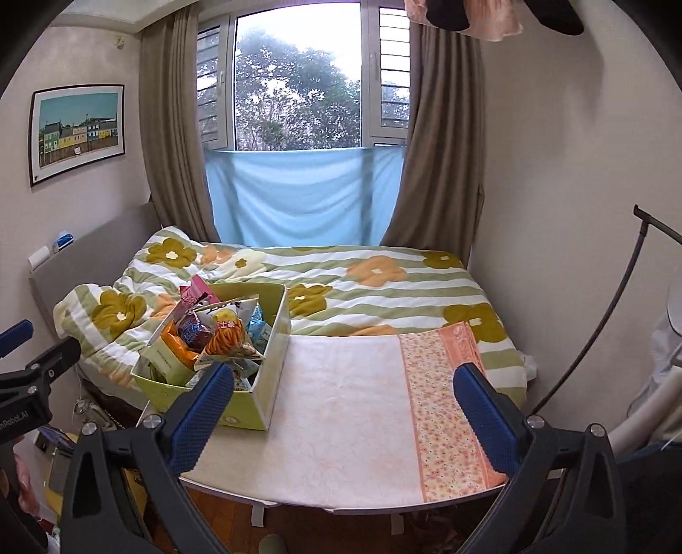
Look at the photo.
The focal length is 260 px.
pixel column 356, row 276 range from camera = 1.20 m.
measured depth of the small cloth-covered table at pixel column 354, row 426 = 0.40 m.
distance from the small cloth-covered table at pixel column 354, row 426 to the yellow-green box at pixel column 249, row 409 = 0.18 m.
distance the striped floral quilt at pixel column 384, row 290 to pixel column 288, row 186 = 0.96 m.
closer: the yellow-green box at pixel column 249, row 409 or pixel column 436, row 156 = The yellow-green box at pixel column 249, row 409.
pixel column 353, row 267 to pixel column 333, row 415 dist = 0.91 m.
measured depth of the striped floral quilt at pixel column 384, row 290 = 1.10 m.
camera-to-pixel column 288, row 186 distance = 1.57 m.
